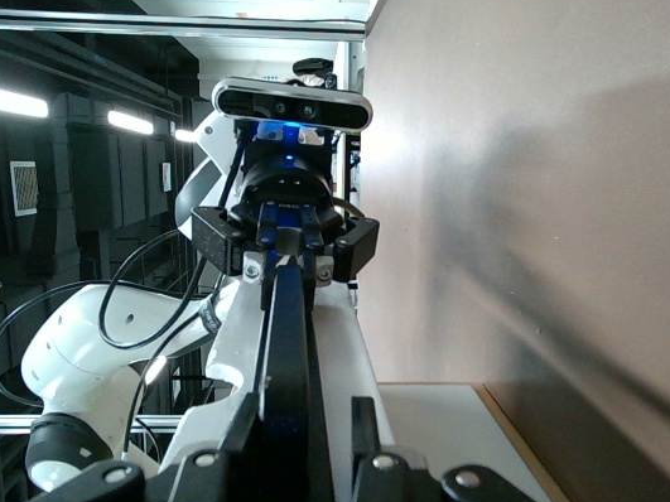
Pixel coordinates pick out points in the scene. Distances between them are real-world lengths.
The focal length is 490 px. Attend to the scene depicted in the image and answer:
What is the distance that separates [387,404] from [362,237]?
0.151 metres

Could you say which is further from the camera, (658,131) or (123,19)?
(123,19)

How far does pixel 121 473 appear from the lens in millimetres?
111

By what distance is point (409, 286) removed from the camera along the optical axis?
724 millimetres

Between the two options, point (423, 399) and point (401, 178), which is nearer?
point (423, 399)

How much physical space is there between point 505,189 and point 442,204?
7.13 inches

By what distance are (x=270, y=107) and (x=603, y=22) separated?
184mm

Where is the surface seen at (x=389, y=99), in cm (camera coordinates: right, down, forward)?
(10.4, -29.0, 92.8)

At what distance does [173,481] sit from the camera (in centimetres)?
11.8

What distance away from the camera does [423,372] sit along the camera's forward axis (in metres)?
0.629

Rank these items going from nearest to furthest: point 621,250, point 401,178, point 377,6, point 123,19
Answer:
point 621,250
point 401,178
point 377,6
point 123,19

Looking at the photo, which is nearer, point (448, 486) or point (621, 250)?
point (448, 486)

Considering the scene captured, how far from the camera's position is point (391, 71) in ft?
2.942

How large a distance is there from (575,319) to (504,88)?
0.638 ft

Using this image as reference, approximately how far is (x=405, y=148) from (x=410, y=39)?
0.528ft

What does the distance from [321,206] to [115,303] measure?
322mm

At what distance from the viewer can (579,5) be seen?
26.6cm

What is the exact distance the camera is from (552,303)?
296mm

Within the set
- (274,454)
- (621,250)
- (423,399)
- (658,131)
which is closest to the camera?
(274,454)

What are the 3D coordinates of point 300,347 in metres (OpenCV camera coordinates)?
(-0.011, 0.033, 0.166)

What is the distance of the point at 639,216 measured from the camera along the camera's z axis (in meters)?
0.217

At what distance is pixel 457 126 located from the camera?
19.37 inches

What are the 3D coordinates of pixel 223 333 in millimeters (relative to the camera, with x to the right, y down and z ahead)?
(-54, 40, 238)
